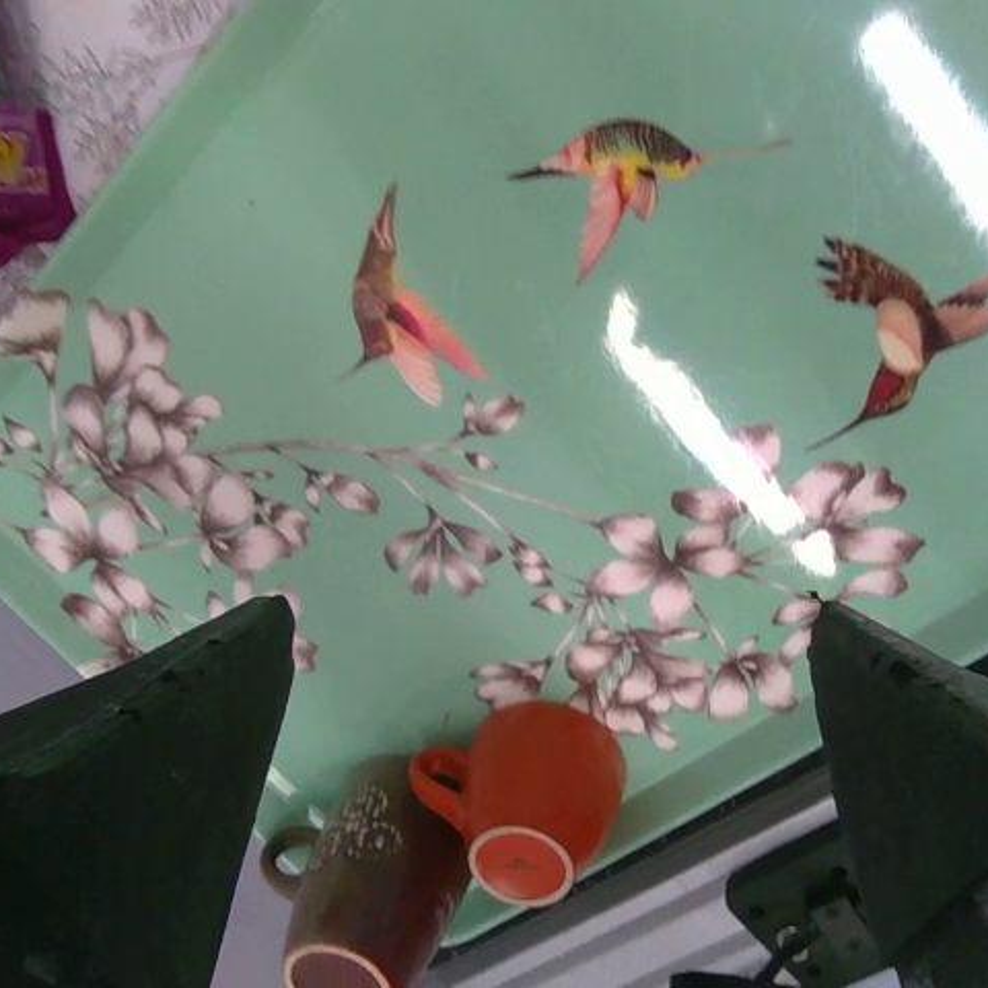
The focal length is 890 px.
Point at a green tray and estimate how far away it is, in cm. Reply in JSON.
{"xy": [562, 534], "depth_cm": 32.1}
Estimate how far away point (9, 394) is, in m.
0.339
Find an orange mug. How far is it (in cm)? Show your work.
Position in the image: (525, 791)
Edge pixels: (465, 843), (615, 737)
Apparent size = √((615 - 465)² + (843 - 737)²) = 184 px
Physical size ≈ 7.1 cm
Depth = focal length × physical size / apparent size = 890 × 7.1 / 184 = 34.3 cm
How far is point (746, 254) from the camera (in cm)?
27.5
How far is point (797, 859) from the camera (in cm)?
36.0
